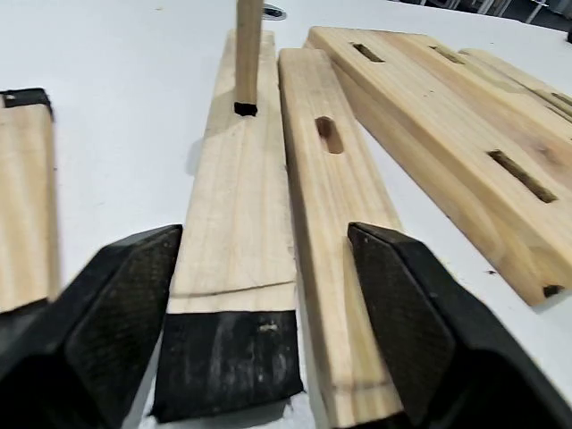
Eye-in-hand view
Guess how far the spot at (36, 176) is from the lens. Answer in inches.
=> About 4.2 inches from the camera.
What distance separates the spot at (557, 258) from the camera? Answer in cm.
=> Depth: 10.5 centimeters.
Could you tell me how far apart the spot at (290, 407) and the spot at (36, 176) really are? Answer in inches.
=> The distance is about 4.9 inches.
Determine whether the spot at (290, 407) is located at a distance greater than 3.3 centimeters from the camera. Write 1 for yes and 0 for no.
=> 1
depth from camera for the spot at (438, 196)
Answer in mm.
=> Maybe 147 millimeters.
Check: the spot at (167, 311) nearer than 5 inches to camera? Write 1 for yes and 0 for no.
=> 1
